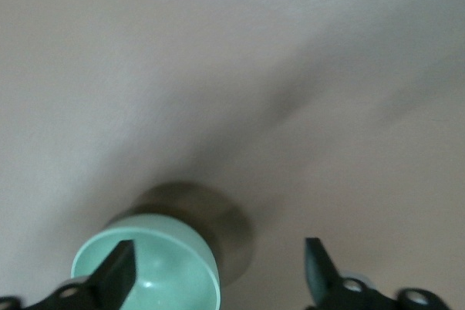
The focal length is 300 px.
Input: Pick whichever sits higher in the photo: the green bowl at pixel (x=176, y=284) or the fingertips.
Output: The fingertips.
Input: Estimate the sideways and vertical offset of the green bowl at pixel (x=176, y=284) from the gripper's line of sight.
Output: Left by 0.054 m, down by 0.108 m.
